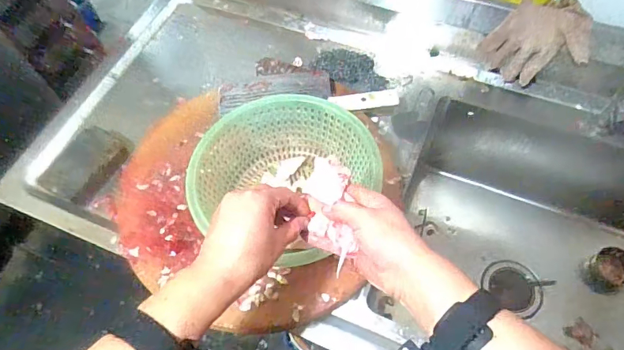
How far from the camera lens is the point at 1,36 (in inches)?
47.66

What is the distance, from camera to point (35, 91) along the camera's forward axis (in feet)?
4.38

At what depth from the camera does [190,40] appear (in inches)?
34.11

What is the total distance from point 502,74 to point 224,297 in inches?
24.95

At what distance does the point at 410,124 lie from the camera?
0.74 metres

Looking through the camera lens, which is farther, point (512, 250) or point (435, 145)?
point (512, 250)

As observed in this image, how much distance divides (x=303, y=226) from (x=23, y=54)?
123.7cm

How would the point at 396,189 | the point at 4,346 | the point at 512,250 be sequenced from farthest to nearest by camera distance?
the point at 4,346 → the point at 512,250 → the point at 396,189

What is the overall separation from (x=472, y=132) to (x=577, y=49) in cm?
23.2

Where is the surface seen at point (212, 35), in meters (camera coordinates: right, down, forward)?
(-0.198, -0.277, 0.874)

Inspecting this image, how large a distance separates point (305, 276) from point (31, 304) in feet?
4.06

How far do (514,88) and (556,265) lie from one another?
390 millimetres

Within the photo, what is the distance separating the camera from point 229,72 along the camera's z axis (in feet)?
2.71

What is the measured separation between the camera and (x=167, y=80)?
81.7 cm

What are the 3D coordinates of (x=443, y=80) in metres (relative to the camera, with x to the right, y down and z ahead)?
(0.240, -0.171, 0.802)

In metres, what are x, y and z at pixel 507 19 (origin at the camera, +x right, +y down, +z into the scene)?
(0.312, -0.249, 0.702)

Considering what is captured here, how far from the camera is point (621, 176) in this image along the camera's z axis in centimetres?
81.3

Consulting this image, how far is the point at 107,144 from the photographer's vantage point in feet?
2.29

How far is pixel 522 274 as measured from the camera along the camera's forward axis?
2.750 ft

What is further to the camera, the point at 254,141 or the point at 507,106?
the point at 507,106

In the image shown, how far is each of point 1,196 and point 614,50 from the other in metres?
1.00

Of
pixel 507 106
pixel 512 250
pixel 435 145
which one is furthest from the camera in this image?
pixel 512 250
